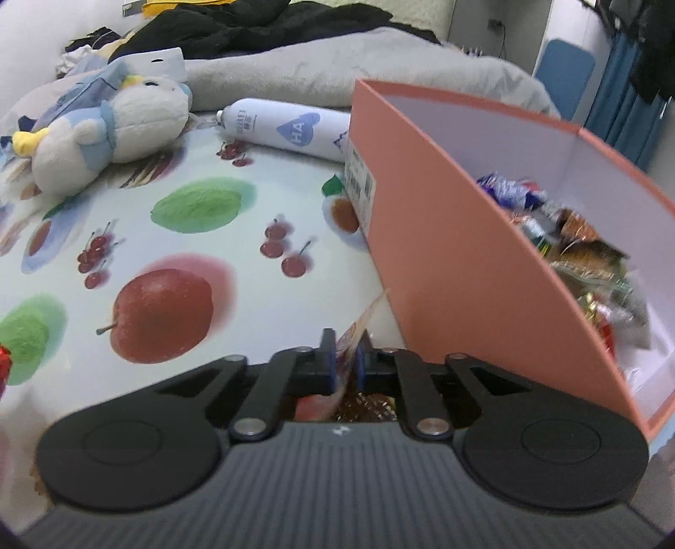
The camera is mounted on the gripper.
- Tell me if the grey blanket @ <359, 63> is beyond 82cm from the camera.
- no
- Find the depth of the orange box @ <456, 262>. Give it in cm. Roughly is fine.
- 12cm
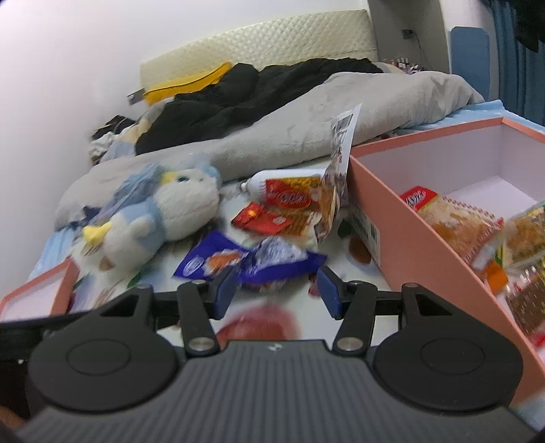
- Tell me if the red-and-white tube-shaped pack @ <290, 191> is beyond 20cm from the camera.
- yes
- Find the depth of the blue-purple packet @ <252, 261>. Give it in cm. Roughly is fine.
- 28cm
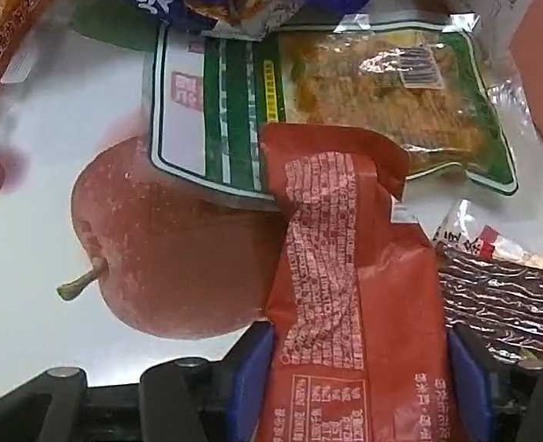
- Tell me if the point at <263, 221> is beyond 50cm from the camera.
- no
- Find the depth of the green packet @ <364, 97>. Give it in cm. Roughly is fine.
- 22cm
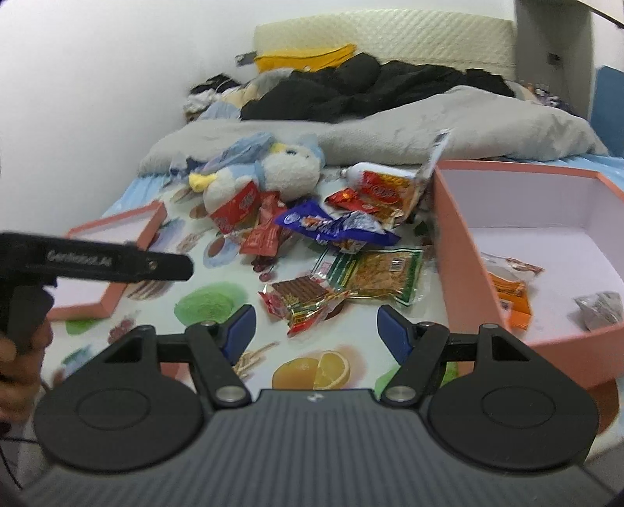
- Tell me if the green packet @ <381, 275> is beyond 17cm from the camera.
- yes
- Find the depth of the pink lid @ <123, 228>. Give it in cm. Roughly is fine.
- 57cm
